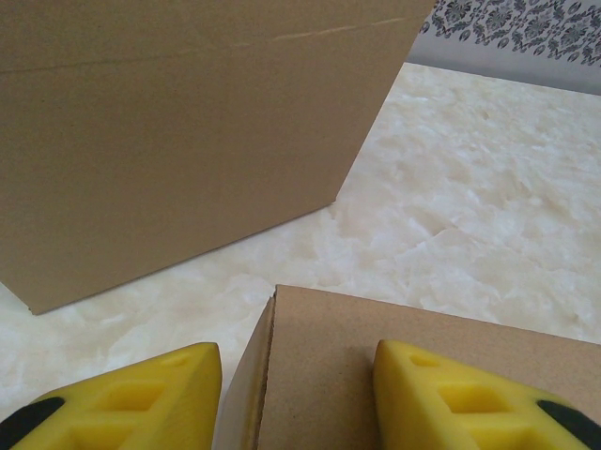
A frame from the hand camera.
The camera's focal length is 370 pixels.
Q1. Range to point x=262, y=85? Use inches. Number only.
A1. 6.6

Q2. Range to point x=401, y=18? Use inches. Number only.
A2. 7.1

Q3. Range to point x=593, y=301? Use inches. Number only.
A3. 12.3

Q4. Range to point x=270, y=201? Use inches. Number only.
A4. 9.7

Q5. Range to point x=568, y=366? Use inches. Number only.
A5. 4.3

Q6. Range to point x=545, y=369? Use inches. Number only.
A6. 4.2

